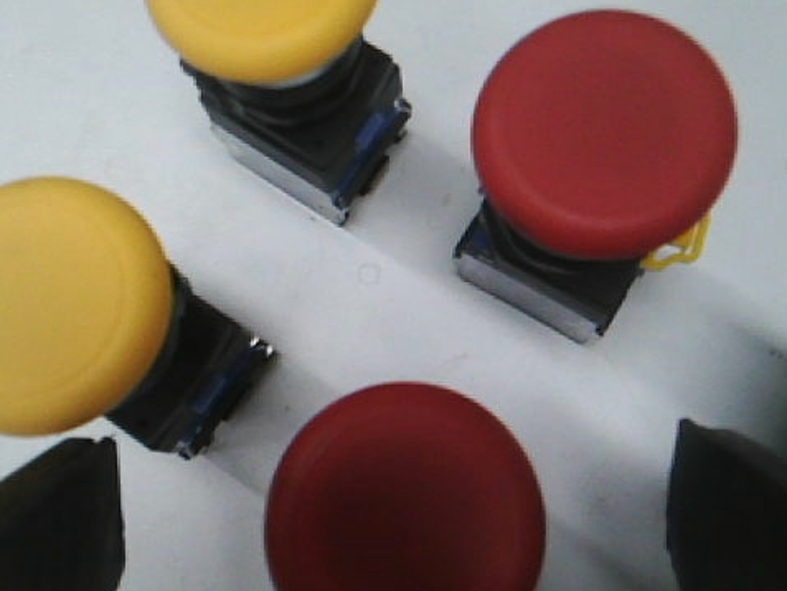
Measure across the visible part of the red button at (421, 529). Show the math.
Physical span: about 3.8 cm
Endpoints: (266, 529), (543, 529)
Span in the image = 543 - 266 = 277 px
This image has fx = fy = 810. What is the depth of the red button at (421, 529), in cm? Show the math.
Distance = focal length * physical span / span in the image = 810 * 3.8 / 277 = 11.1 cm
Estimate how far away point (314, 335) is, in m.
0.192
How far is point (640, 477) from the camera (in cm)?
18.2
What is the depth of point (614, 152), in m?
0.118
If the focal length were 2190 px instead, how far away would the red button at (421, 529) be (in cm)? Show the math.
Distance = focal length * physical span / span in the image = 2190 * 3.8 / 277 = 30.0 cm
